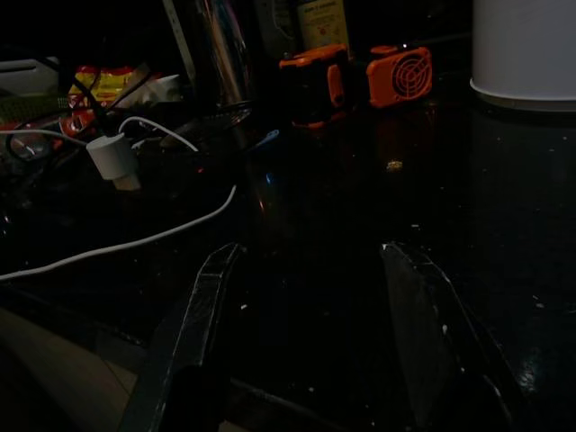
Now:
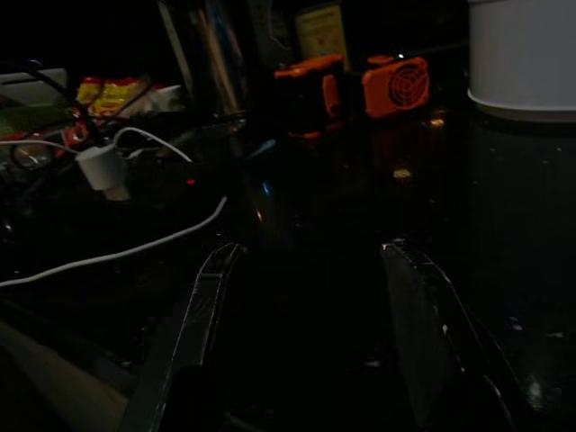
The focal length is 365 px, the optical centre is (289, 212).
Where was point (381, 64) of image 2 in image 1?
[385, 54]
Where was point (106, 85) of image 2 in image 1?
[102, 74]
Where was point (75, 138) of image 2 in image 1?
[73, 128]
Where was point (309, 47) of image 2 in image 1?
[310, 36]
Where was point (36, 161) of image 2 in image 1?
[33, 152]
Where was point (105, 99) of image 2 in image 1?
[101, 89]
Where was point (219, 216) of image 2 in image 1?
[230, 205]
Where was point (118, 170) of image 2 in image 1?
[128, 159]
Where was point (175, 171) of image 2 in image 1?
[184, 161]
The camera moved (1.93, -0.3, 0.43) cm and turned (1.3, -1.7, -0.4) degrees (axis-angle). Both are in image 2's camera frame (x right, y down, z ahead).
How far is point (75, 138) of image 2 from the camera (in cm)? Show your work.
In image 1: (73, 128)
Lens distortion: small
Without the rotation = (73, 128) rotated by (-1.3, 1.7, 0.4) degrees = (89, 137)
Parallax in x = 89 - 75 = 14 px
Pixels from centre = 89 - 289 = -200 px
Depth = (focal length · move right - pixels from centre · move ahead) / parallax = (365 · 1.93 - (-200) · 0.43) / 14 = (704.45 - (-86)) / 14 = 790.45 / 14 = 56.5 cm
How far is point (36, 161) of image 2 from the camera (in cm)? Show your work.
In image 1: (33, 152)
Lens distortion: small
Without the rotation = (33, 152) rotated by (-1.3, 1.7, 0.4) degrees = (50, 160)
Parallax in x = 50 - 36 = 14 px
Pixels from centre = 50 - 289 = -239 px
Depth = (focal length · move right - pixels from centre · move ahead) / parallax = (365 · 1.93 - (-239) · 0.43) / 14 = (704.45 - (-102.77)) / 14 = 807.22 / 14 = 57.7 cm
